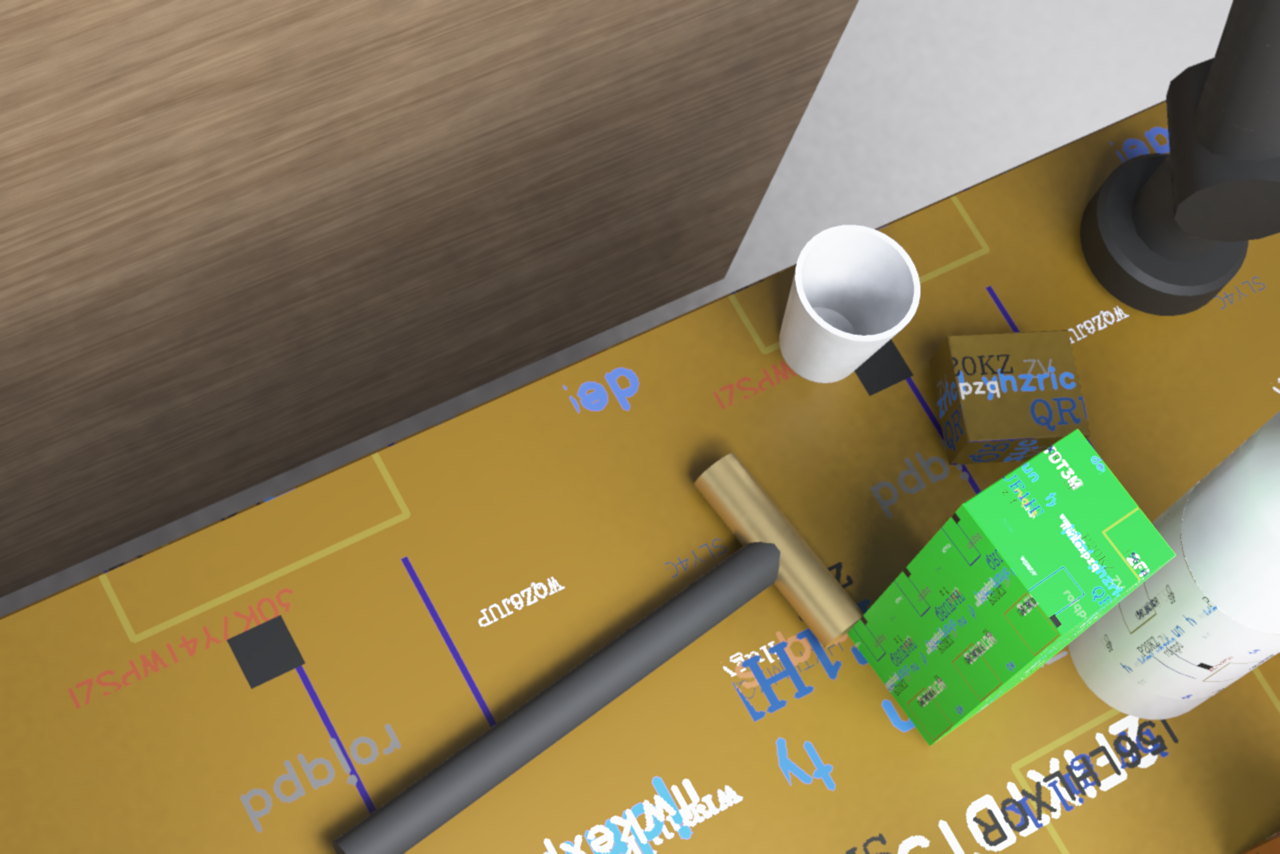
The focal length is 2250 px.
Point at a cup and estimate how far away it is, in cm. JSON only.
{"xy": [847, 298], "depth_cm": 123.4}
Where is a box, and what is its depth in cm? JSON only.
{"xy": [1008, 585], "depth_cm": 100.3}
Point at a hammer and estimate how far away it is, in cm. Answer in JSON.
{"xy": [625, 660], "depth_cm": 112.6}
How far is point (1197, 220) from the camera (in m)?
1.195
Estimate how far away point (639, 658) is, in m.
1.128
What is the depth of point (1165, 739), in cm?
119.0
